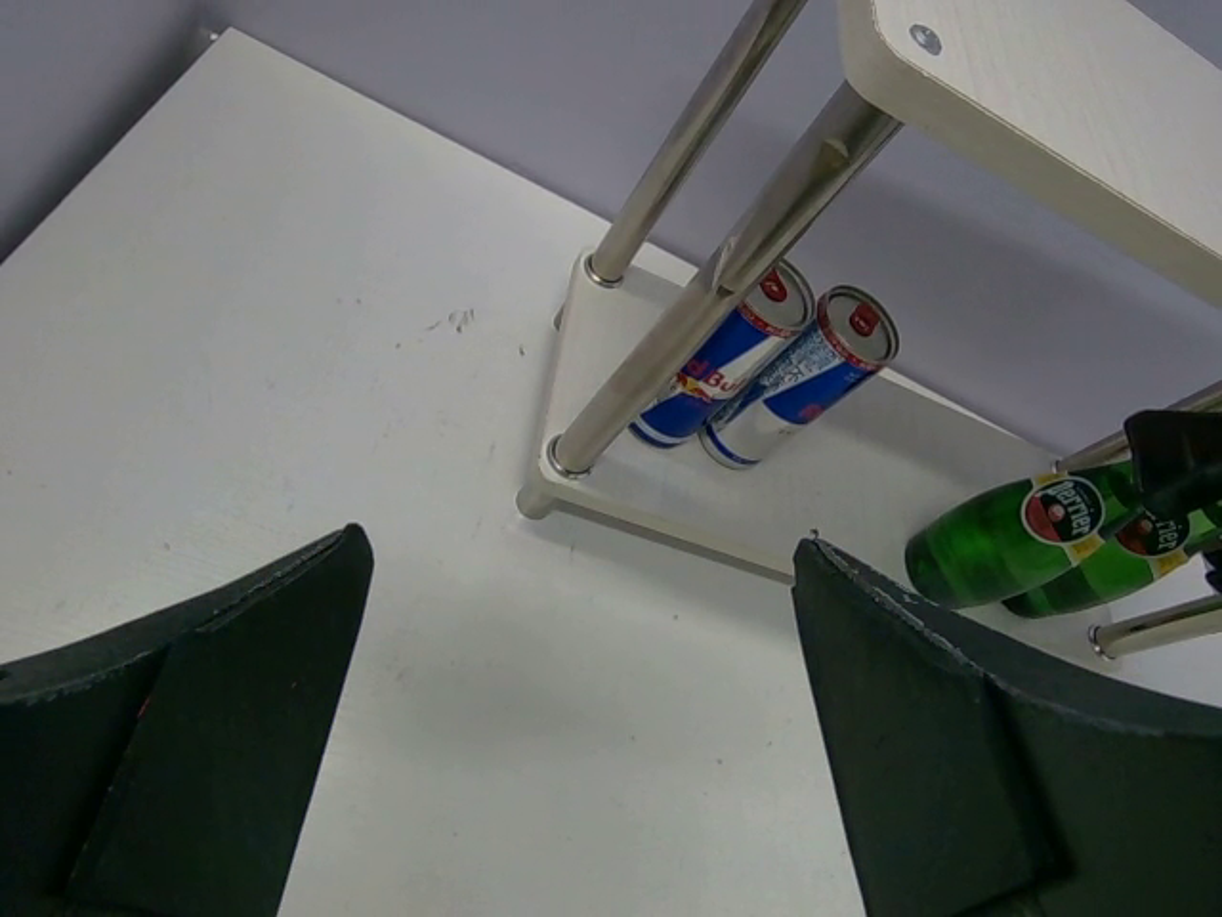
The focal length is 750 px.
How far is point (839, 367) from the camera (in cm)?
40.3
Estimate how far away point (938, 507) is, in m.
0.575
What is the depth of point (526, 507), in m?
0.485
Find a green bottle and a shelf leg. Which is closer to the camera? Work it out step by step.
Green bottle: at (1016, 535), depth ~ 45.4 cm
Shelf leg: at (850, 128), depth ~ 24.3 cm
Compare the depths: 24.3 < 45.4
Closer to the camera: shelf leg
